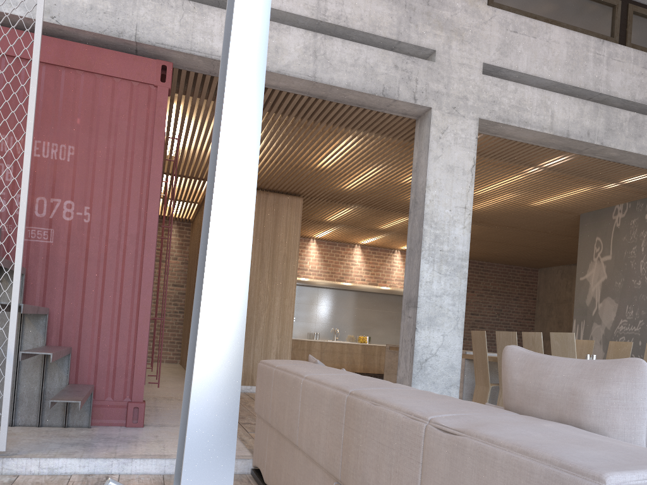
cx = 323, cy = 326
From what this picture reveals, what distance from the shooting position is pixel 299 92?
523 centimetres

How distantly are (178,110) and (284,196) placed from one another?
3.15 metres

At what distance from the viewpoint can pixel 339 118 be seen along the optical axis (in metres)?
5.86

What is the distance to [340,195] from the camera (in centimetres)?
901

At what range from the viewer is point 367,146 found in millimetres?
6614

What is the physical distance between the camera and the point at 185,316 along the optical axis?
39.2 feet

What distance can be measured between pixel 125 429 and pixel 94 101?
268 centimetres

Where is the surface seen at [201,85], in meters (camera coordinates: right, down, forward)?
(-1.22, -2.40, 5.53)

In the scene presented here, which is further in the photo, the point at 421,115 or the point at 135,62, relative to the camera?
the point at 421,115

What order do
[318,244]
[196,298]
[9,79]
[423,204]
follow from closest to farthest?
[196,298]
[9,79]
[423,204]
[318,244]

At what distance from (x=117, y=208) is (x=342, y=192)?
4772 mm

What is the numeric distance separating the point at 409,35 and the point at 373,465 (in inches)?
187

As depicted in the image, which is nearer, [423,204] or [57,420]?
[57,420]

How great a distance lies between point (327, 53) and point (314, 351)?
25.4 feet

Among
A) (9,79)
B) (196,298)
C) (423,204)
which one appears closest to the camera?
(196,298)

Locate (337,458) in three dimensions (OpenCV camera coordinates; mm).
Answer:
(53, 514, 2152)

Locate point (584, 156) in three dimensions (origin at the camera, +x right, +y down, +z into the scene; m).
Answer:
(3.00, -1.95, 6.38)

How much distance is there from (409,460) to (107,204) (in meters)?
3.86

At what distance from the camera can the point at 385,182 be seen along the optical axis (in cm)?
802

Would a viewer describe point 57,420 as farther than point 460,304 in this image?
No

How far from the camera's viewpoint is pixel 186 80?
18.0ft

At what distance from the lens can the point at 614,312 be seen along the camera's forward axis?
8195 mm

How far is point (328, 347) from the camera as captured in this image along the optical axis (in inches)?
481
